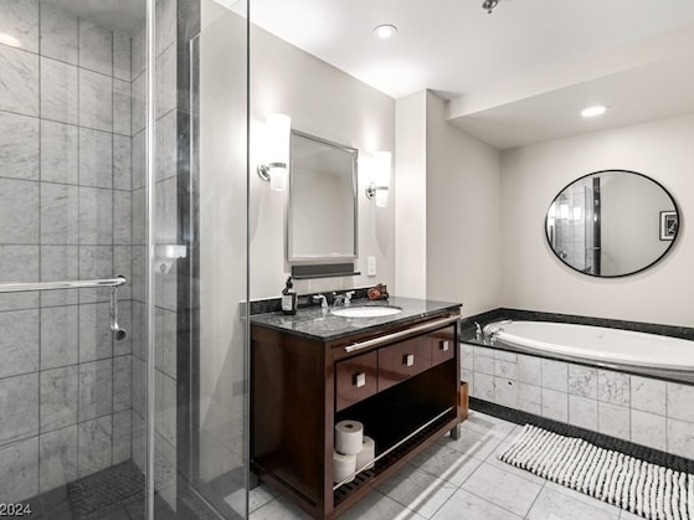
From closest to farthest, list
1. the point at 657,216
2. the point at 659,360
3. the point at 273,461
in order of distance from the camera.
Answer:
the point at 273,461
the point at 659,360
the point at 657,216

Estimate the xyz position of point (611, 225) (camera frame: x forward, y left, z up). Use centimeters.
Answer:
(299, -224, 29)

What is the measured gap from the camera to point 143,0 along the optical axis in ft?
3.91

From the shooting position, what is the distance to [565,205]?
323 centimetres

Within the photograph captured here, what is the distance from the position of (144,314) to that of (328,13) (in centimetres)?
166

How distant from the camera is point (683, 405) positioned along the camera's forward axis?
1.82 metres

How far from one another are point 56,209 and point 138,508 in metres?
1.01

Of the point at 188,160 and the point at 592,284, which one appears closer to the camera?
the point at 188,160

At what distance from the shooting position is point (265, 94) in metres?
1.99

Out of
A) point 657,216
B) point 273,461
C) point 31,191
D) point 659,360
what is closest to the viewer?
point 31,191

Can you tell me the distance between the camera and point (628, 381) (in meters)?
1.99

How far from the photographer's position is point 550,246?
3319mm

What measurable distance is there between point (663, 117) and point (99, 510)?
4.08 meters

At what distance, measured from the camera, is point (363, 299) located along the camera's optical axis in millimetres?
2458

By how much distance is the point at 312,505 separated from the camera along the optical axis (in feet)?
4.86

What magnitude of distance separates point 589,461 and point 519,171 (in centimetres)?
256

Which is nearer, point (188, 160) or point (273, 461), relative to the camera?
point (188, 160)

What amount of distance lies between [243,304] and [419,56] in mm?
1842

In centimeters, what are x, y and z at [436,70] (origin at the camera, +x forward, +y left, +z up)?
(237, -59, 125)

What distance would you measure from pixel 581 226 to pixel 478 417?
1922 millimetres

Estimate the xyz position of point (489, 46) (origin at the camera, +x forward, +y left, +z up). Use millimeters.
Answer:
(2102, -840, 1253)

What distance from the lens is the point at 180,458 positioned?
1321 millimetres

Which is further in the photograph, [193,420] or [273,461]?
[273,461]
